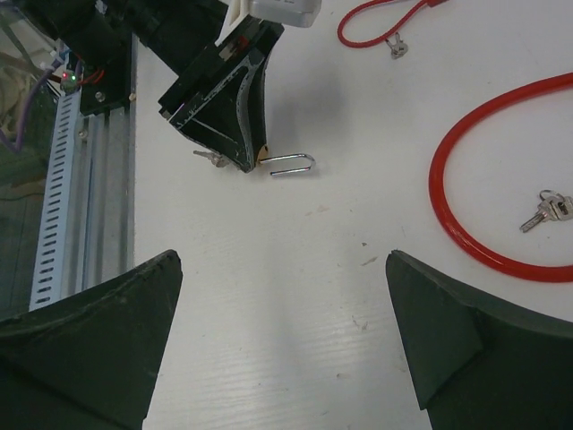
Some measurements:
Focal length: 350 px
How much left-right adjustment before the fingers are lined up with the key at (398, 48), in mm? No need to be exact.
right 124 millimetres
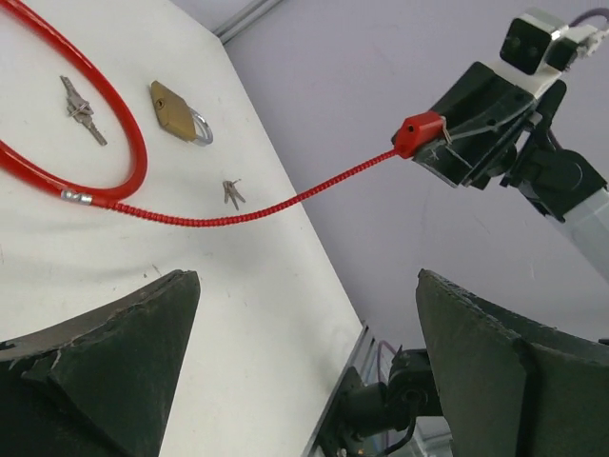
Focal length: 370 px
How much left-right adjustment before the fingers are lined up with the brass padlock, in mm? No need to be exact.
left 161 millimetres
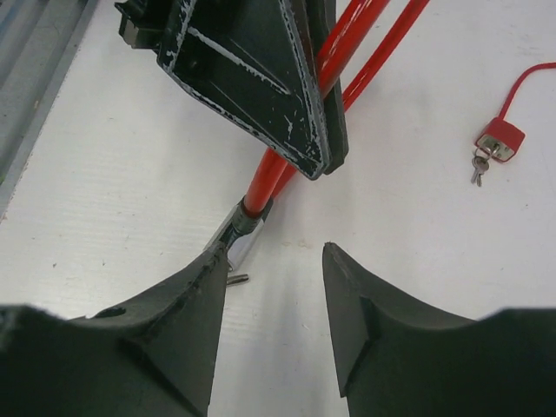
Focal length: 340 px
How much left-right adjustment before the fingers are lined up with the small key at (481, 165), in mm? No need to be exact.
right 189 millimetres
